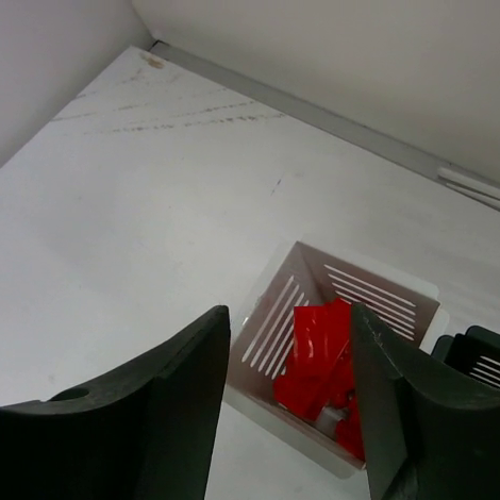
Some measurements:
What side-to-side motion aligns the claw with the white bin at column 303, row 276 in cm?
right 0.5
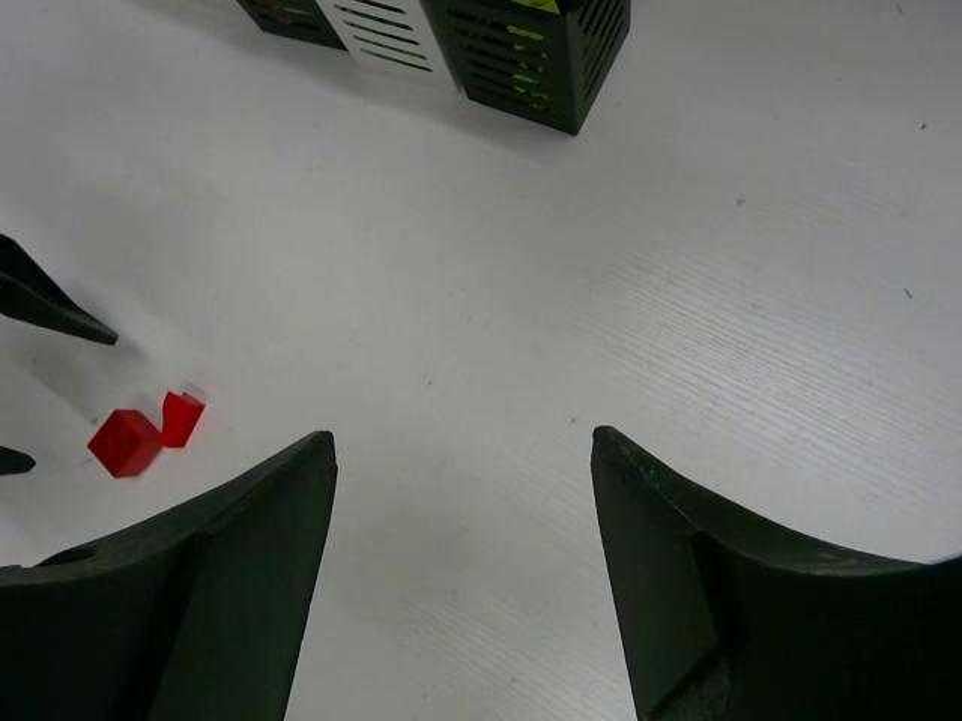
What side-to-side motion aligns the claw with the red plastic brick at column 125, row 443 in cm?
left 22.1
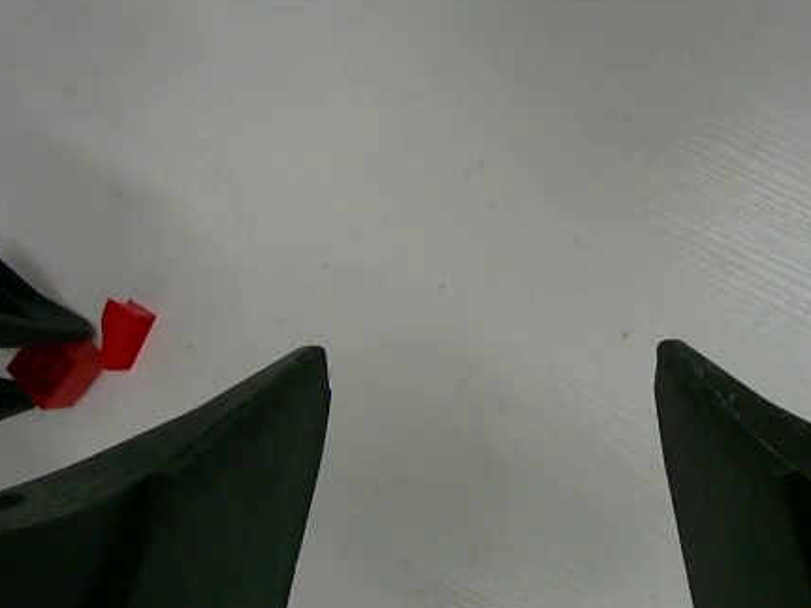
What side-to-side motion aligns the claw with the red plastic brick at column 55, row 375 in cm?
left 22.4
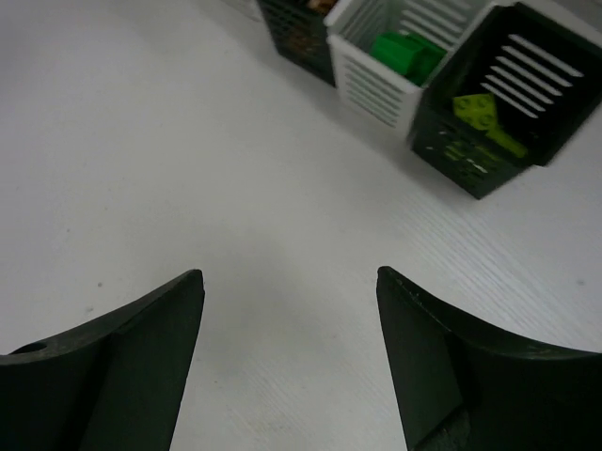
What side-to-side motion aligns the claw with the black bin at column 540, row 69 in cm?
right 16.8
